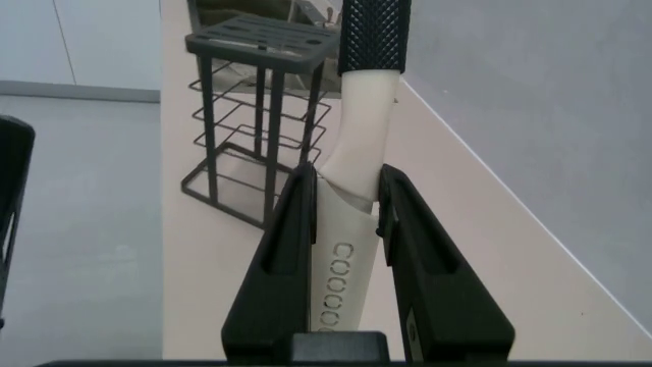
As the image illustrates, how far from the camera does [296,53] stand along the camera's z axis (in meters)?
0.28

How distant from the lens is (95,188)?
120.3 centimetres

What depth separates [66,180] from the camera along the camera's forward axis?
47.61 inches

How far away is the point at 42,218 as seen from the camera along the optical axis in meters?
1.09

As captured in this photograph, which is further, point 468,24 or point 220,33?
point 468,24

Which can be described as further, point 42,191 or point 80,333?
point 42,191

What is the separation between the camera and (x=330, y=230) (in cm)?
11.7

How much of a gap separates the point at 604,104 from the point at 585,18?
0.12m

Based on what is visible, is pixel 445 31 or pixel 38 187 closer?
pixel 445 31

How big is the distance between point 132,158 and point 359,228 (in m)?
1.43

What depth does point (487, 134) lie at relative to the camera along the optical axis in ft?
1.95

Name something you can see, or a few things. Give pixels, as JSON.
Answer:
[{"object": "blade", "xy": [367, 133]}, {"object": "rack", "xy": [261, 112]}]

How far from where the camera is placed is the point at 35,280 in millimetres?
948

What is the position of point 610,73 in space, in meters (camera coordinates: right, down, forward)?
(0.362, -0.137, 0.412)

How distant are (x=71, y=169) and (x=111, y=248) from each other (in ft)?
1.40

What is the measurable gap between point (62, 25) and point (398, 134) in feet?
4.68

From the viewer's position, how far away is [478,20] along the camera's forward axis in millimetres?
605

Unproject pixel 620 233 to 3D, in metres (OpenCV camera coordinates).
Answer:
(0.375, 0.064, 0.412)
